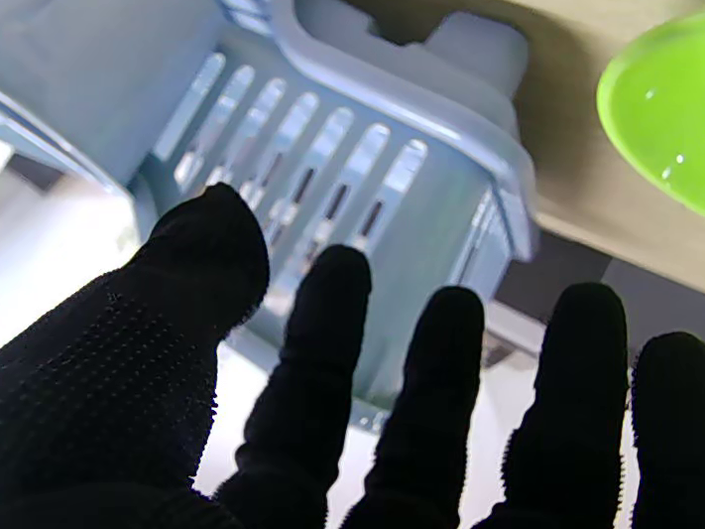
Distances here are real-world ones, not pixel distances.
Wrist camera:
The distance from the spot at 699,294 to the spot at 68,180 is 102.2 cm.
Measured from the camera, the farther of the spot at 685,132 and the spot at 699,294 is the spot at 699,294.
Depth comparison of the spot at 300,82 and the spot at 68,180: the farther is the spot at 68,180.
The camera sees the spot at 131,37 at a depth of 25.0 cm.
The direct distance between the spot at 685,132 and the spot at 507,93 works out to 8.9 cm.
